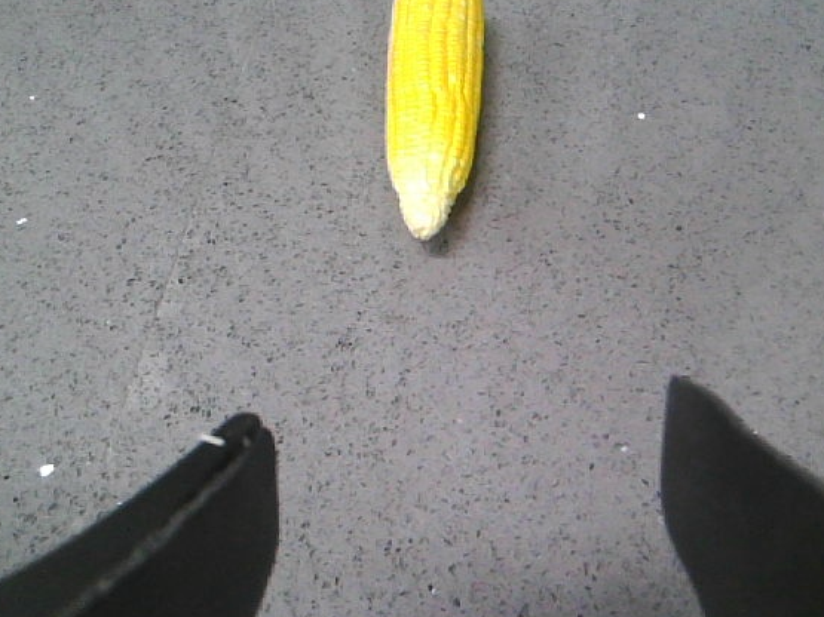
What is the depth gap between the gripper fingertips and the corn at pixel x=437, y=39, along the approach direction only? Tell me briefly. 28.8 cm ahead.
From the hand camera, give the corn's vertical offset from the gripper centerline. Tell me briefly. 4.6 cm up in the wrist view.
Would lining up on the corn mean heading right? Yes or no? no
